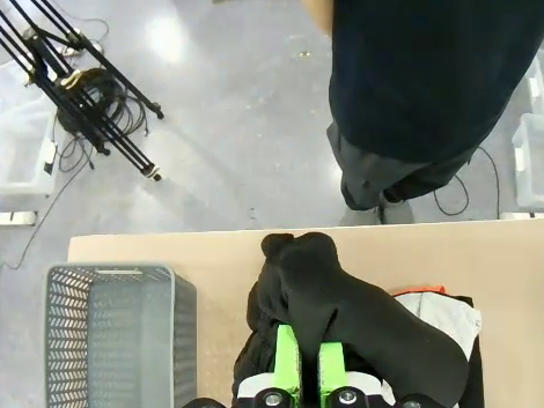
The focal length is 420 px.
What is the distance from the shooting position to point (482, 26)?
42.8 cm

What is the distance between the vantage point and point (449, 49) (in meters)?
0.474

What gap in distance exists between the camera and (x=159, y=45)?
6.355 feet

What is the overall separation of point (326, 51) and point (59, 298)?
61.82 inches

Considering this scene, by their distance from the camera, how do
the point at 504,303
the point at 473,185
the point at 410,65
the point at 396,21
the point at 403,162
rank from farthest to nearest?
the point at 473,185 > the point at 403,162 > the point at 504,303 > the point at 410,65 > the point at 396,21

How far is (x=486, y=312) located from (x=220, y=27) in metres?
1.787

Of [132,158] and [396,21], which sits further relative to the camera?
[132,158]

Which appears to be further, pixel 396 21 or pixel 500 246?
pixel 500 246

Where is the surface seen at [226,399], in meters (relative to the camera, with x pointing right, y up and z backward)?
(-0.076, -0.306, -0.609)

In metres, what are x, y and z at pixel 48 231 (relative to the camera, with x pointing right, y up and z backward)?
(-1.018, -0.117, -1.715)

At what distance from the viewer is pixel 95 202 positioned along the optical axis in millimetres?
1721

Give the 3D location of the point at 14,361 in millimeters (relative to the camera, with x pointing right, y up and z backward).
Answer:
(-1182, -695, -1556)

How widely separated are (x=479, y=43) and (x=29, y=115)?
195.8cm

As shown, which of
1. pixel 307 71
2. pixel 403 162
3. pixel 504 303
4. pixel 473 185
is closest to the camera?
pixel 504 303

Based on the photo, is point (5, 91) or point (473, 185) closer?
point (473, 185)

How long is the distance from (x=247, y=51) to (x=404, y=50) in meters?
1.468

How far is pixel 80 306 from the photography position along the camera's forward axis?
2.137 feet

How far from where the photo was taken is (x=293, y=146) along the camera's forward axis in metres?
1.671

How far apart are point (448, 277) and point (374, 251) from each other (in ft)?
0.420

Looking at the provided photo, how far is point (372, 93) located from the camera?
614 mm

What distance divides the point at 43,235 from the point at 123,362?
4.390 ft

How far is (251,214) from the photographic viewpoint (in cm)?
160.7

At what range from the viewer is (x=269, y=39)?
185.4 cm
